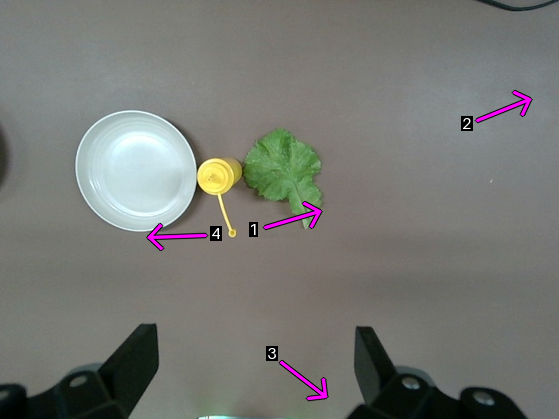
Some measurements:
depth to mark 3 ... 664 mm
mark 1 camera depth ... 594 mm
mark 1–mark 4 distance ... 304 mm
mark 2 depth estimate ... 561 mm
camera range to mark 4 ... 599 mm
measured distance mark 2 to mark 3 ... 652 mm
